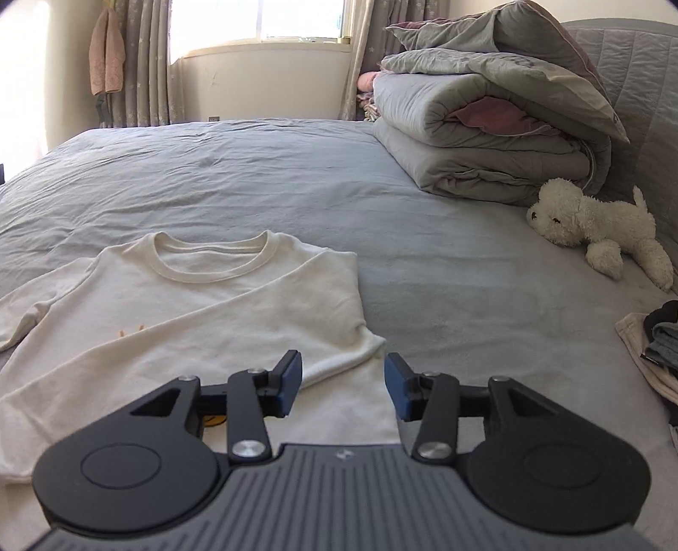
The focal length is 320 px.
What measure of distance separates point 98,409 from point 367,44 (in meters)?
2.294

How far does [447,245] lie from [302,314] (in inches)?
8.97

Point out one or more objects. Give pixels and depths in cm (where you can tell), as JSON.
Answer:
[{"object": "window", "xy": [262, 20]}, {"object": "padded headboard", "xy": [637, 84]}, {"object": "bed", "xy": [297, 178], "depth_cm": 57.8}, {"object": "cream sweatshirt", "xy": [177, 306], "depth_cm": 25.9}]

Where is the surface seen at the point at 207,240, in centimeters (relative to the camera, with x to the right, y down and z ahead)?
(-16.0, -4.3, 35.9)

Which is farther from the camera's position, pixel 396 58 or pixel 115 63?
pixel 115 63

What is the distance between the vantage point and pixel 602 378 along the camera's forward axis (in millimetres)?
216

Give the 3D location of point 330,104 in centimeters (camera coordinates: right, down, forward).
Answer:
(-6.1, -123.8, 205.6)

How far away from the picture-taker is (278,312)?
0.258m

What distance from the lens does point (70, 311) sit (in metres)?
0.228

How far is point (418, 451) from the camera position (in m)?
0.057

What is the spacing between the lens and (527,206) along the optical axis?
563 millimetres

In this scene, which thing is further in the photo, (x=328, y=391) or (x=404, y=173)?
(x=404, y=173)

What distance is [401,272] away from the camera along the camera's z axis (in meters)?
0.335

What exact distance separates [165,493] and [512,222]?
1.845ft

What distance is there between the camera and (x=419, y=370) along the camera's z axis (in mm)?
230

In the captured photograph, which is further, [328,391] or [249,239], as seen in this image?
[249,239]

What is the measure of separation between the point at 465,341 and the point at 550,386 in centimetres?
9.1

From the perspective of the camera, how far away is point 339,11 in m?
1.770
